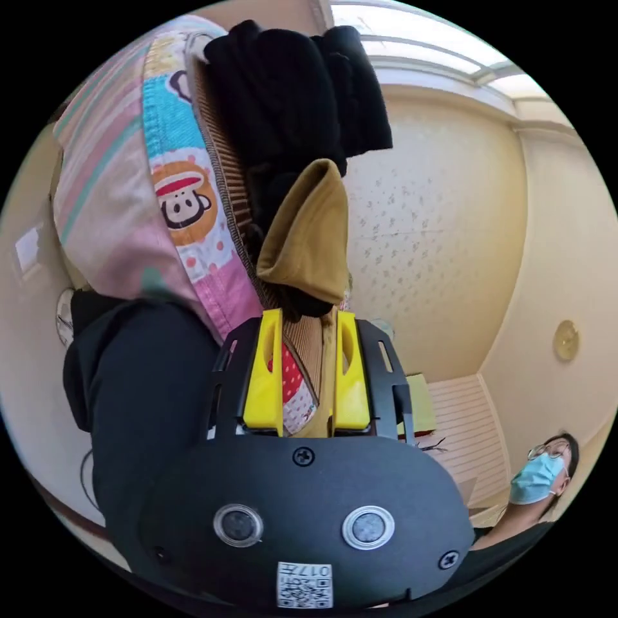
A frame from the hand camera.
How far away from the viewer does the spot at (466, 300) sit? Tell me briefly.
1.96 meters.
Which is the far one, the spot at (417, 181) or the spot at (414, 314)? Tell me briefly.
The spot at (414, 314) is further.
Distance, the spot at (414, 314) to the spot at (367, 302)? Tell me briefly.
~0.70 meters
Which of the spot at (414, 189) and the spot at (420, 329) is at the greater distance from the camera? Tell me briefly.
The spot at (420, 329), I'd say.
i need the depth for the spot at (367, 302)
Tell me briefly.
2.27 meters or so.
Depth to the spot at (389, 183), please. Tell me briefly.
I'd estimate 1.49 meters.
